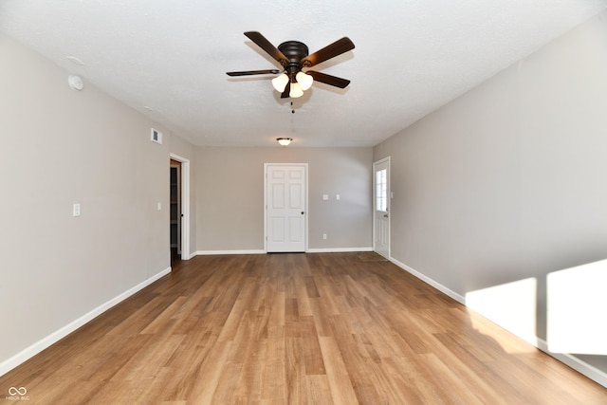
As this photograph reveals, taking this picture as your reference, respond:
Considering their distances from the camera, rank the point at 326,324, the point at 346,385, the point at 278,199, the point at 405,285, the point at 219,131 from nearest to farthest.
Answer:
the point at 346,385 < the point at 326,324 < the point at 405,285 < the point at 219,131 < the point at 278,199

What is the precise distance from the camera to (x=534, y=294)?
2.18 metres

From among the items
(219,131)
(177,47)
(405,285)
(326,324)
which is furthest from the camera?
(219,131)

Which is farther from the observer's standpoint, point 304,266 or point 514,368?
point 304,266

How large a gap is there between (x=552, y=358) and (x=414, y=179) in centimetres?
272

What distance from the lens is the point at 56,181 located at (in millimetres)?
2312

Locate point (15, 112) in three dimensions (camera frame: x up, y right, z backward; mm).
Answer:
(670, -2141, -1967)

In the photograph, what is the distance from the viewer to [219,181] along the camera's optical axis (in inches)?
233

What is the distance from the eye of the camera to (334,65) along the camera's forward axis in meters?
2.37

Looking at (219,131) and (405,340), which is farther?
(219,131)

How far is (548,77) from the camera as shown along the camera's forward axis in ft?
6.75

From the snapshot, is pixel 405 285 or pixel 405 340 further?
pixel 405 285

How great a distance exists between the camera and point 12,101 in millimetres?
1946

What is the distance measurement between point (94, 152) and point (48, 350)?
184 centimetres

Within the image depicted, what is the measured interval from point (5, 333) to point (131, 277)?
1.56 meters

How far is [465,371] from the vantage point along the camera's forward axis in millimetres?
1889

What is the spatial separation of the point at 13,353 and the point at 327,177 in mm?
5217

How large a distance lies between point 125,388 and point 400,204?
14.3 feet

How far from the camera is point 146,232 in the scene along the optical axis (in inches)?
150

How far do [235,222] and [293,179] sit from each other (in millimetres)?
1628

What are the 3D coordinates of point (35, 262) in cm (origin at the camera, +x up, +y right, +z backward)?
(-48, -215, -212)

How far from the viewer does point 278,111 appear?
3.60 meters

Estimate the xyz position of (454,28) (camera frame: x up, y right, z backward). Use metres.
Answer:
(1.24, 1.08, -1.88)
